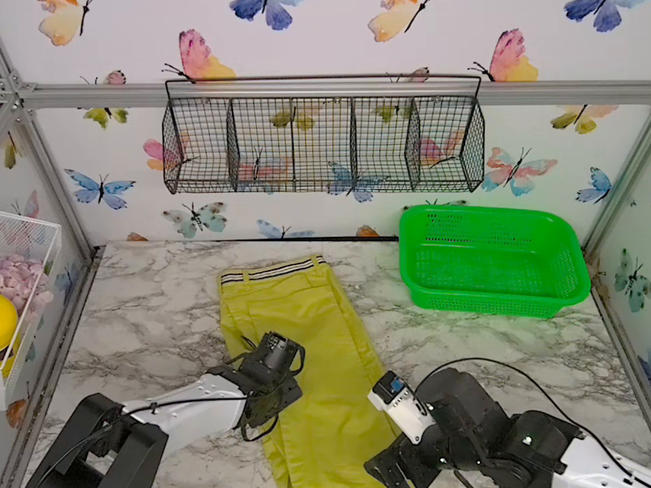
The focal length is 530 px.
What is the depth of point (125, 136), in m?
1.031
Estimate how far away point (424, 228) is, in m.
1.210
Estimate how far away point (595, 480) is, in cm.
50.4
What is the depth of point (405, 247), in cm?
111.6
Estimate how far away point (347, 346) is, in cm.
104.1
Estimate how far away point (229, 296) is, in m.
1.113
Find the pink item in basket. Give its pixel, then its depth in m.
(21, 279), 0.701 m
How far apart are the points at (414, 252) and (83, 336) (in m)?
0.743
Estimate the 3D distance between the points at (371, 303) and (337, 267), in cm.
13.1
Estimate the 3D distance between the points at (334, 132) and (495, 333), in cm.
51.8
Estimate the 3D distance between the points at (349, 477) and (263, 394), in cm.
27.3
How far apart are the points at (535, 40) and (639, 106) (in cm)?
25.8
